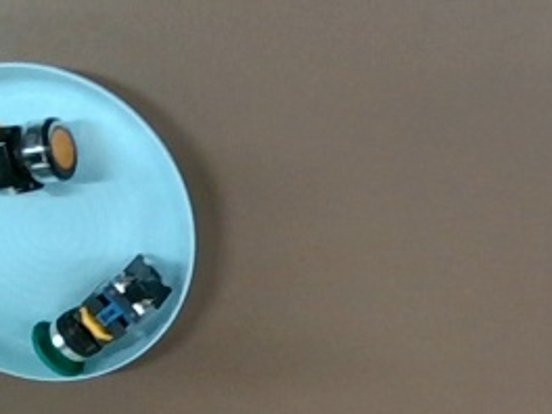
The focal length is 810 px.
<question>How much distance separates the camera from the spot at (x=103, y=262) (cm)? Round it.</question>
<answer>50 centimeters</answer>
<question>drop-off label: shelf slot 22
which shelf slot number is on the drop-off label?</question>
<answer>slot 22</answer>
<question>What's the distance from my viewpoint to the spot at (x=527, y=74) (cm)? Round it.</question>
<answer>44 centimeters</answer>
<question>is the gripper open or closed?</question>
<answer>can't tell, because the gripper isn't visible in this photo.</answer>
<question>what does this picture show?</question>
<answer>a light blue plate on a plain brown surface, with two push-button switch parts on it, one with an orange cap and one with a green cap.</answer>
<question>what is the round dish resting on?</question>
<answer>it's resting on a plain brown surface.</answer>
